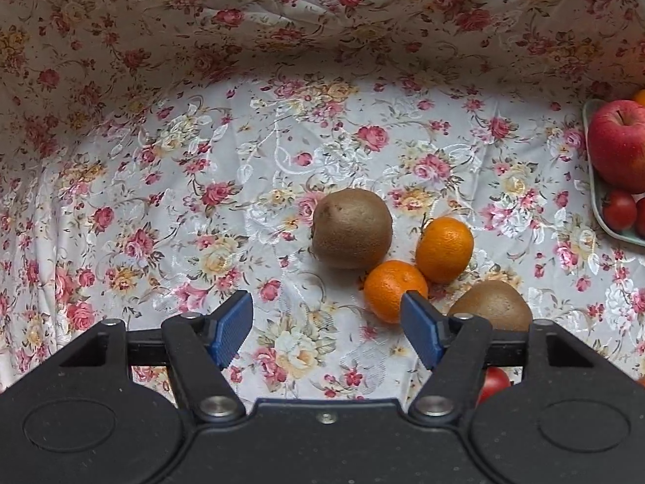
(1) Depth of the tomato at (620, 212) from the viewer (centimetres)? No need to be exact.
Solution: 23 centimetres.
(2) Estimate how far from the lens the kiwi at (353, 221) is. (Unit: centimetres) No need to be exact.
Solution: 22 centimetres.
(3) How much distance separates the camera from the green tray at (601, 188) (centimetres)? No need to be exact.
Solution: 25 centimetres.
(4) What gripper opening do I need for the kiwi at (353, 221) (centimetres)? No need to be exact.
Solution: 5 centimetres.
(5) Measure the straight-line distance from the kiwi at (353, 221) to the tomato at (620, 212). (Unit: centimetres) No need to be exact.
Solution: 22 centimetres.
